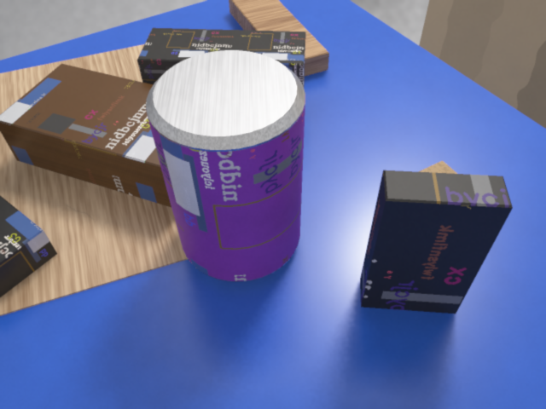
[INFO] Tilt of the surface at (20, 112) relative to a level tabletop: 0°
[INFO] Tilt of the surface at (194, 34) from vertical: 90°
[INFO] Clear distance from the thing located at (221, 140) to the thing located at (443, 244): 4.1 centimeters
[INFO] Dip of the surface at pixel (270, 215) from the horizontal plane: 90°
